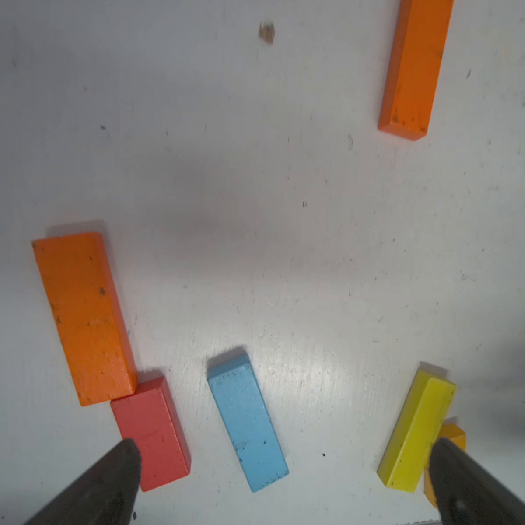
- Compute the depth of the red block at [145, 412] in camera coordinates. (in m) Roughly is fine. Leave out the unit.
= 0.18
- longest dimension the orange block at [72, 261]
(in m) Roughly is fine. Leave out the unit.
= 0.09
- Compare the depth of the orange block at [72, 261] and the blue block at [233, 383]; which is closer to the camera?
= orange block
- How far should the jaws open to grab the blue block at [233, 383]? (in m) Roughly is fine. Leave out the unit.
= 0.03
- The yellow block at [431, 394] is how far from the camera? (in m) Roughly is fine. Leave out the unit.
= 0.23
